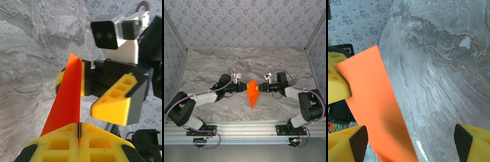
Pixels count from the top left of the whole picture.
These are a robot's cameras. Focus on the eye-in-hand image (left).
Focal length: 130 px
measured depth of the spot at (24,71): 23 cm
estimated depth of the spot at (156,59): 22 cm
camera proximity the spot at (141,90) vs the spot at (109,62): The spot at (141,90)
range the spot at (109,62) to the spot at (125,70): 3 cm
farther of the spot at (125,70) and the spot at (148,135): The spot at (148,135)
